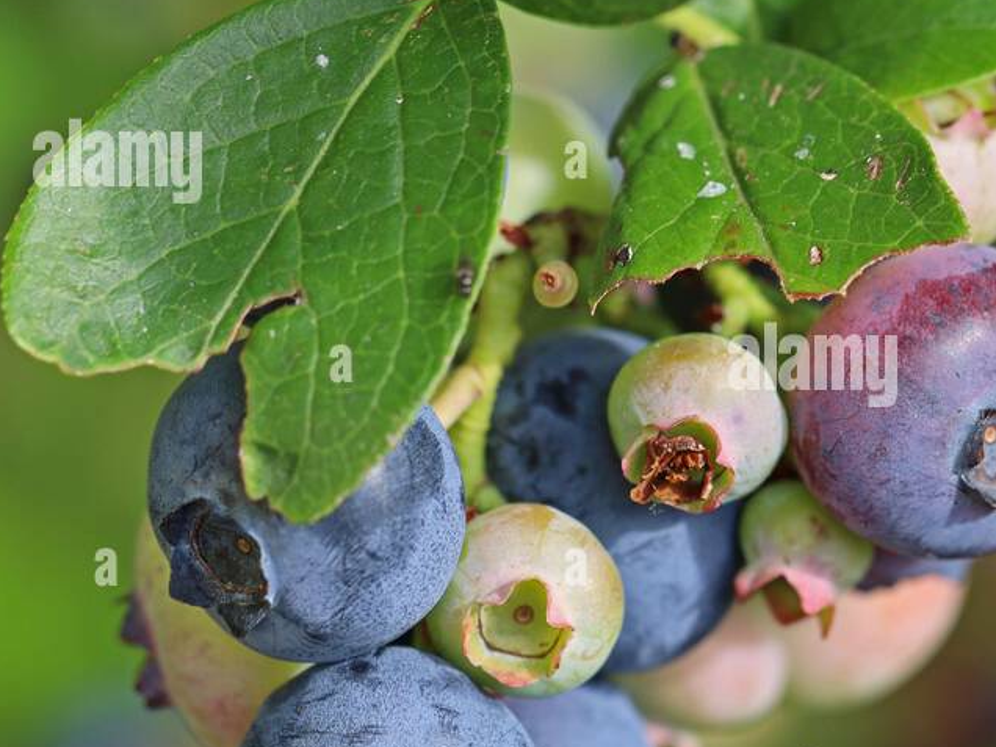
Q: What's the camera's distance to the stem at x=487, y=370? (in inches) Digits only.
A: 5
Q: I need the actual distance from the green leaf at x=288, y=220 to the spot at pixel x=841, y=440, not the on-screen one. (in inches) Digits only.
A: 1
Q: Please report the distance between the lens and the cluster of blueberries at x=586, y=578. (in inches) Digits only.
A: 5
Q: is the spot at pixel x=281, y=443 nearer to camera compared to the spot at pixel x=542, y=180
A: Yes.
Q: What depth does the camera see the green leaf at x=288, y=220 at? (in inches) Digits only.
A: 5
